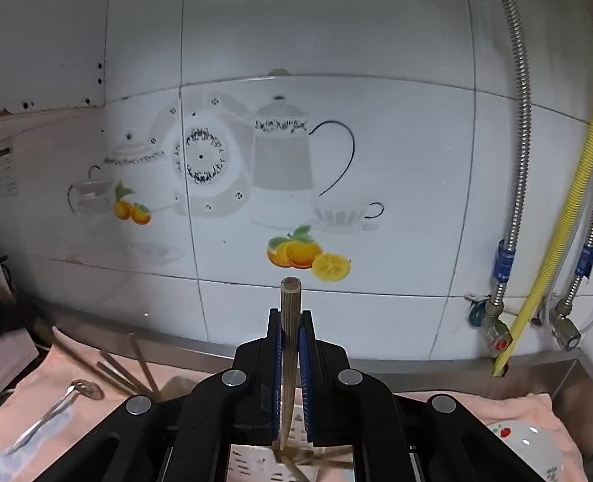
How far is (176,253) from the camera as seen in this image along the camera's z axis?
1.267ft

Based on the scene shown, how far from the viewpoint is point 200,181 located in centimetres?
34.4

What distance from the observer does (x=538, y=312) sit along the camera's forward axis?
13.12 inches

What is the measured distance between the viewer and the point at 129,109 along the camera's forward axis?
320 millimetres

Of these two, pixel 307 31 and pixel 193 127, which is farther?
pixel 193 127

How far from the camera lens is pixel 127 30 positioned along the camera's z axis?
0.279m

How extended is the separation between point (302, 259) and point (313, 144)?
0.443 ft

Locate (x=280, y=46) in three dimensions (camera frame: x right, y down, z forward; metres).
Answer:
(-0.015, -0.205, 0.275)

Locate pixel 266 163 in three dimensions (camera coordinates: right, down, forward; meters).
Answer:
(-0.032, -0.085, 0.325)

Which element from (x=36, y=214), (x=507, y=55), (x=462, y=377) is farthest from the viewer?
(x=36, y=214)

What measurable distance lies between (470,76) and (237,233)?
0.327 m

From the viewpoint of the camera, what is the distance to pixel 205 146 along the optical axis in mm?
327

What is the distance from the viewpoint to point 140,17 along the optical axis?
27.1cm

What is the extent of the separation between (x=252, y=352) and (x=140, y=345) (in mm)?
441

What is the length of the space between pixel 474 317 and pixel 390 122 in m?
0.270

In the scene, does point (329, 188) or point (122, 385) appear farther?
point (122, 385)

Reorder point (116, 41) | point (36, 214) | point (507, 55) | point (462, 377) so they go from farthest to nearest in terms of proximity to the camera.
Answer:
point (36, 214) > point (462, 377) > point (116, 41) > point (507, 55)

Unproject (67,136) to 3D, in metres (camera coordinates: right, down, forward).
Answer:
(-0.342, -0.159, 0.343)

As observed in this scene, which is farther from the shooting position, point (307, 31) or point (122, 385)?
point (122, 385)

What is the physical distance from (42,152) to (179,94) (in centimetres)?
29.1

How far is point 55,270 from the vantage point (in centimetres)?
45.0

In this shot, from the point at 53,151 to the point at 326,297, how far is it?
47.5 cm

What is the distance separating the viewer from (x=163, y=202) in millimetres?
361
